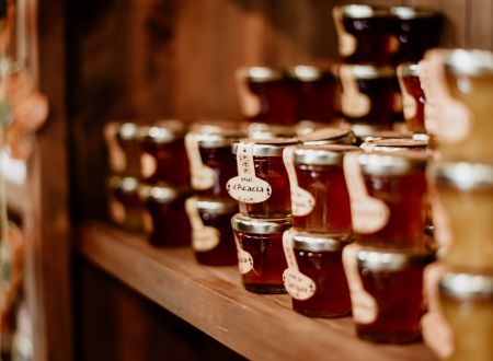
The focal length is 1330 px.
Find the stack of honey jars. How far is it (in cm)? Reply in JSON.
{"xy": [387, 237], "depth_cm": 87.6}
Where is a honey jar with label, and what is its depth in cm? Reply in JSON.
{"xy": [261, 253], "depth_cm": 101.8}
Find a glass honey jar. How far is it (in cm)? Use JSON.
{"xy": [388, 198], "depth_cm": 86.8}
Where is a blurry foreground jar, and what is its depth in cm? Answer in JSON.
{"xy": [386, 293], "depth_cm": 87.0}
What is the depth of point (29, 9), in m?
1.360
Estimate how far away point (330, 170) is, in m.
0.924
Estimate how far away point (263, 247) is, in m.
1.015
